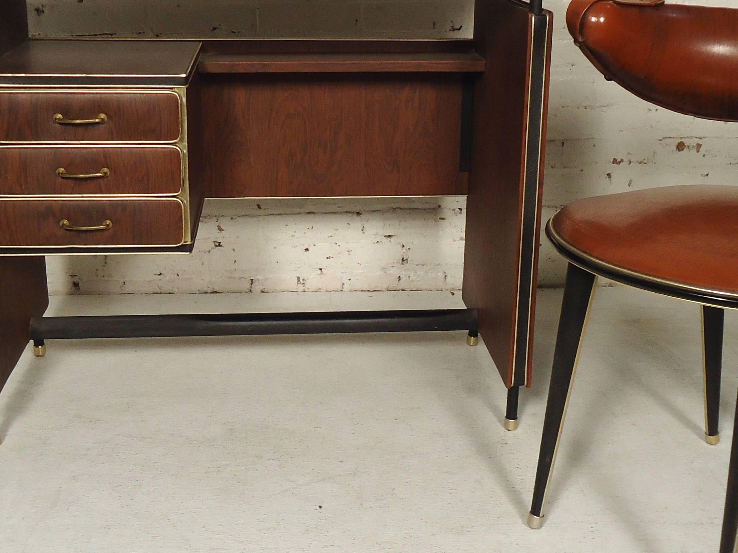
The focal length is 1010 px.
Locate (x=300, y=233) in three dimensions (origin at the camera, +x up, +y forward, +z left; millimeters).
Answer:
(124, 2897, 193)

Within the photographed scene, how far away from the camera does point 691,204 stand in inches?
63.6

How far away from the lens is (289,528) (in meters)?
1.76

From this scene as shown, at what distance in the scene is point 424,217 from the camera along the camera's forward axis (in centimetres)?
290

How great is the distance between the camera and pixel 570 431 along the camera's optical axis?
2101 millimetres

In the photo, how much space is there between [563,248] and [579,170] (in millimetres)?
1397

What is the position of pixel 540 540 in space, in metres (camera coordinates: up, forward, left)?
(-0.45, 1.71, -0.29)

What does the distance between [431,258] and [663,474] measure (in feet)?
3.85

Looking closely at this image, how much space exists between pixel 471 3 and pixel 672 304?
1.02m

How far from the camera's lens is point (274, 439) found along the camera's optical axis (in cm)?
208

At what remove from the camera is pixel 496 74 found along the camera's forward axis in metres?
2.14

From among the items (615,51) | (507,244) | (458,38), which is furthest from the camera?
(458,38)

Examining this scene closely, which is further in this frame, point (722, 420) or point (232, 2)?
point (232, 2)

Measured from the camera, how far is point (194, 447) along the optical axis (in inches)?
80.6

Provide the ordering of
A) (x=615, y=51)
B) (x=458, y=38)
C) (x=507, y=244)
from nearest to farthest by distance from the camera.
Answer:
(x=615, y=51)
(x=507, y=244)
(x=458, y=38)

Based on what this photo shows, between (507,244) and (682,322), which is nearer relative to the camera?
(507,244)

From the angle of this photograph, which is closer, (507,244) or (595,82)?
(507,244)

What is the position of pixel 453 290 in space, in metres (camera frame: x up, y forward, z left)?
(-0.04, 2.96, -0.25)

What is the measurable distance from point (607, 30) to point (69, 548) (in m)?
1.24

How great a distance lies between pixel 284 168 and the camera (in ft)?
8.06

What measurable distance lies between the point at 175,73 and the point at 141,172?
197 millimetres

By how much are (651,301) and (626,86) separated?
127 centimetres

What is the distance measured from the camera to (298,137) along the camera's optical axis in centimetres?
244
